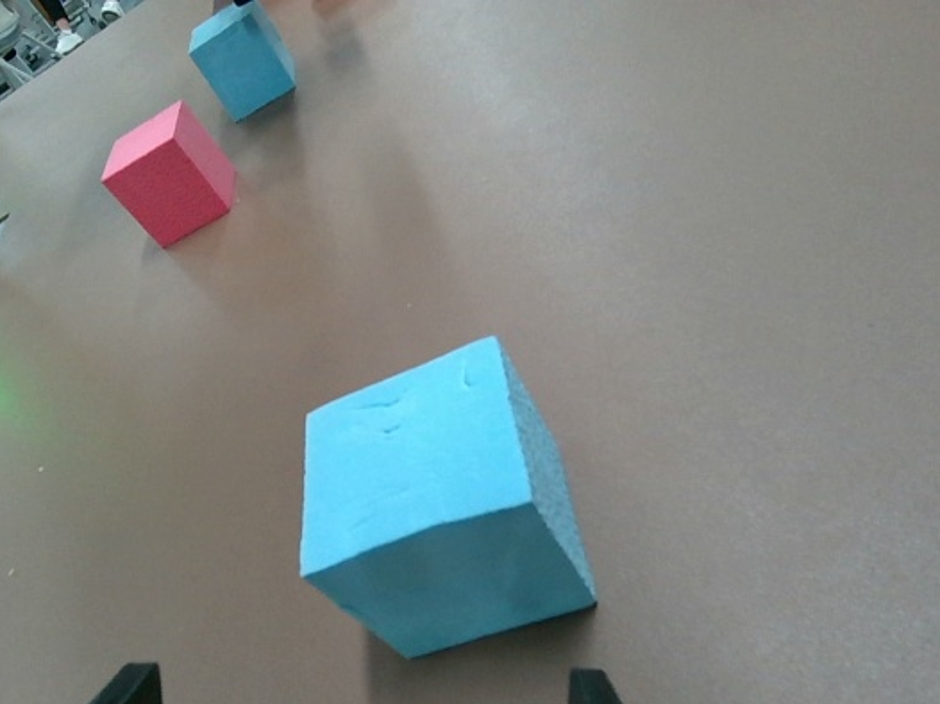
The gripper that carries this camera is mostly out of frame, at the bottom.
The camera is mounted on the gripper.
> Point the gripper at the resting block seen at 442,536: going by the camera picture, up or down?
up
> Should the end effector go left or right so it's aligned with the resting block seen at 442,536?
right
